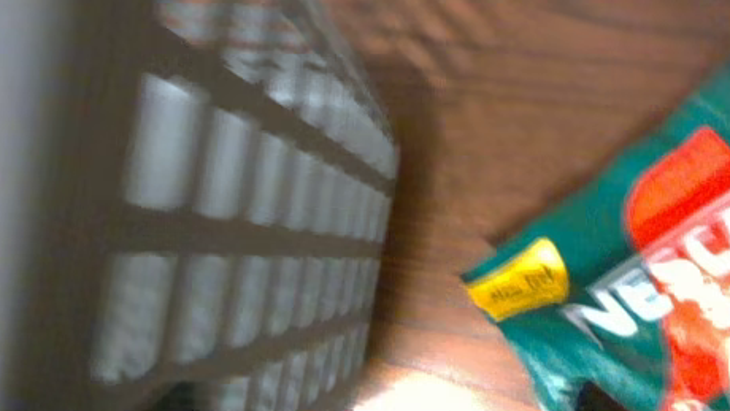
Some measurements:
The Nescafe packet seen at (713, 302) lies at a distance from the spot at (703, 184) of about 6.3 centimetres.
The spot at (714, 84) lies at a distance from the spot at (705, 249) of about 8.9 centimetres.
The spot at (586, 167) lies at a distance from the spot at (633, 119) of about 3.7 centimetres.
